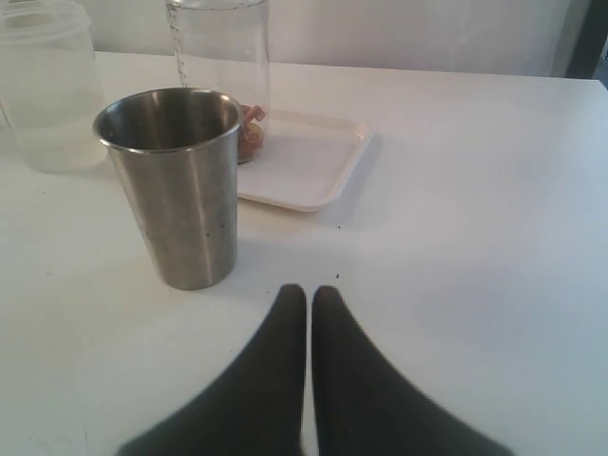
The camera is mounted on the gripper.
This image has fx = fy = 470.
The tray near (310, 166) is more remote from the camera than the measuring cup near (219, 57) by 80 mm.
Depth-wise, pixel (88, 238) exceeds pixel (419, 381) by 111 mm.
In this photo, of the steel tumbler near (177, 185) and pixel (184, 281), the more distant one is pixel (184, 281).
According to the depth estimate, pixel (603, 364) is 284 mm from the camera.
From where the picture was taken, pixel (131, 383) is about 278 mm away.
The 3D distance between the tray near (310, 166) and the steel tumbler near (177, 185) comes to 221 mm.
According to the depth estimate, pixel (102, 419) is 260 mm from the camera.
